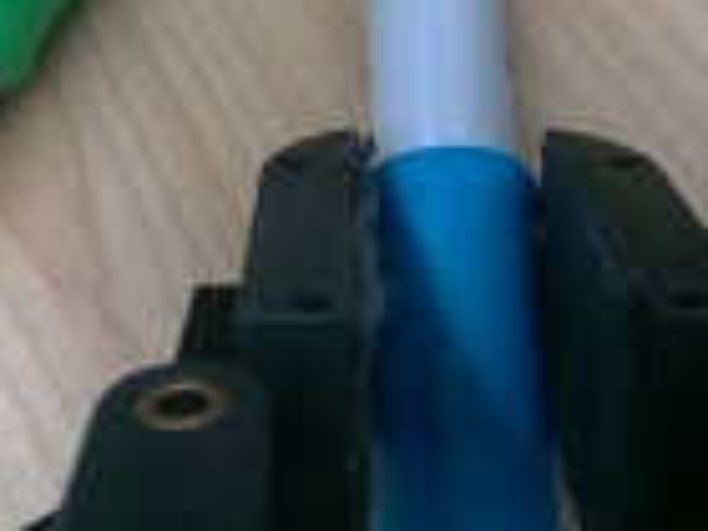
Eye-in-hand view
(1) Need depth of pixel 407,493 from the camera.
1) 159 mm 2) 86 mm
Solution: 2
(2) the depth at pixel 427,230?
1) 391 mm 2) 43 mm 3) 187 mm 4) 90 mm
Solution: 4
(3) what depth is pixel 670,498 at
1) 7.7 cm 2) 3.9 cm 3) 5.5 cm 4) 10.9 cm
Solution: 1
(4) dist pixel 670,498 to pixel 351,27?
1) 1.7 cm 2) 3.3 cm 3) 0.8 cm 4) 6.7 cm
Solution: 4
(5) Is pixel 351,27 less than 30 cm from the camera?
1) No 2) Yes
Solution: 2
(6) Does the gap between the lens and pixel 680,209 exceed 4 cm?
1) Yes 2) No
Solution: 1
